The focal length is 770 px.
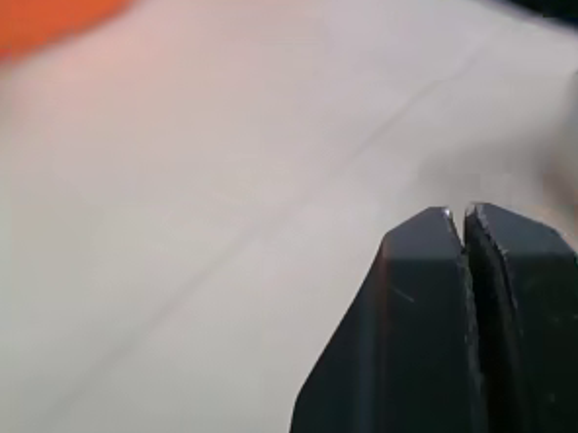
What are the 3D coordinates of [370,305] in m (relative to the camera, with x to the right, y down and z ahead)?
(0.008, 0.008, 0.072)

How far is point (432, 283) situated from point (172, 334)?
0.937 ft

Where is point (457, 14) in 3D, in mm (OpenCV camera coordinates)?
(163, -194, 726)

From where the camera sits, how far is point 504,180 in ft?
1.577

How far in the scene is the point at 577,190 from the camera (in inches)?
17.61

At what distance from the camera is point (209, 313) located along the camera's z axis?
36.0 centimetres

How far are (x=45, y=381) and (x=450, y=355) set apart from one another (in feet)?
0.921

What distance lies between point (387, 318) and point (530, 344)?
0.012 m

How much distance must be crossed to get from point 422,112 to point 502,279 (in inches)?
18.96

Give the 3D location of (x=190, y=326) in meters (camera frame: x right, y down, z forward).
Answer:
(-0.042, 0.048, 0.352)

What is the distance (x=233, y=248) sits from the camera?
398 millimetres

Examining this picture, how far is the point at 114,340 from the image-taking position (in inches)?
13.40

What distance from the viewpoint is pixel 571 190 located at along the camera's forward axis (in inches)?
17.96

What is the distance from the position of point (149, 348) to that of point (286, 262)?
86 mm

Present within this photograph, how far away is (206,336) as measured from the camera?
34.7 cm

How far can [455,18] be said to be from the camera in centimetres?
71.6

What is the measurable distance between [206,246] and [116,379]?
0.093 m

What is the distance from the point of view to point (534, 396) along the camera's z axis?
0.196 ft
